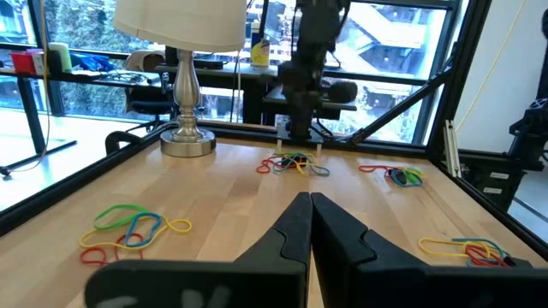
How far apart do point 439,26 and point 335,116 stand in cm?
306.0

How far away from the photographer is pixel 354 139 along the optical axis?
755 millimetres

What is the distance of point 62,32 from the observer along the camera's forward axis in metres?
3.004

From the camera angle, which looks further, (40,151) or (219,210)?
(40,151)

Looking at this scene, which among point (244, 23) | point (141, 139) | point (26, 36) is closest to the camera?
point (244, 23)

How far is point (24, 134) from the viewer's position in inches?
118.13

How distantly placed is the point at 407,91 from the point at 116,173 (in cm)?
368.4

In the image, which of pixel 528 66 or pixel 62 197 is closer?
pixel 62 197

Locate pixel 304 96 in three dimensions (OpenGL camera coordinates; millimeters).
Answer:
(52, 113, -517)

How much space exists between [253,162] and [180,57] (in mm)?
274

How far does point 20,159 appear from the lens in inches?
97.74

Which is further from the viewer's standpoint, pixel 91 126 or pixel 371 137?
pixel 91 126

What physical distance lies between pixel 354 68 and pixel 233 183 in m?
3.314

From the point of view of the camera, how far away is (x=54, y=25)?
2.981 metres

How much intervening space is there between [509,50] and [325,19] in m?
3.179

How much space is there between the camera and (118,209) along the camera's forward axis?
0.411m

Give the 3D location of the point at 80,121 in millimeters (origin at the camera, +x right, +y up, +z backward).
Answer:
(-2590, 461, -3618)

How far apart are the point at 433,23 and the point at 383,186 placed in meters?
3.497

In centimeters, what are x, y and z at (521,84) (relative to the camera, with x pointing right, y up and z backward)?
(242.8, 72.2, -272.2)

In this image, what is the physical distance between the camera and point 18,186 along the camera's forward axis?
2093 millimetres

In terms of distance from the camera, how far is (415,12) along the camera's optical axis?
10.396 ft

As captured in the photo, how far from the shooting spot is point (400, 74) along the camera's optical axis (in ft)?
11.312

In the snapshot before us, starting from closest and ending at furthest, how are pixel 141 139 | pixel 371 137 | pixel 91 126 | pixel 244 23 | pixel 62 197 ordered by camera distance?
1. pixel 62 197
2. pixel 244 23
3. pixel 141 139
4. pixel 371 137
5. pixel 91 126
